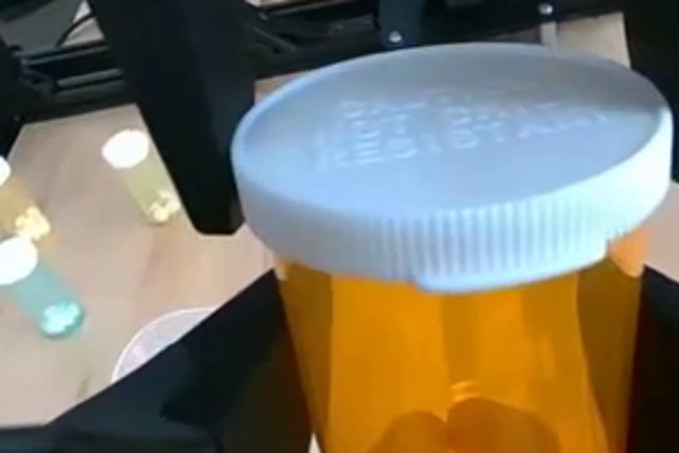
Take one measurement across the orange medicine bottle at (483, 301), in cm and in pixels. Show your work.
Actual size ≈ 3.6 cm
Opposite edges: (284, 301), (637, 301)
Size in pixels = 637 - 284 = 353 px
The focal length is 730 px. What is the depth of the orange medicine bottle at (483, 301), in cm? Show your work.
Depth = focal length * actual size / size in pixels = 730 * 3.6 / 353 = 7.4 cm
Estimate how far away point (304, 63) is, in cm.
53.2
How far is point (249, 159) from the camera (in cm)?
7.4
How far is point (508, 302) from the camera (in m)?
0.07
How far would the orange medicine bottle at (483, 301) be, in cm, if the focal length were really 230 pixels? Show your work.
Depth = focal length * actual size / size in pixels = 230 * 3.6 / 353 = 2.3 cm
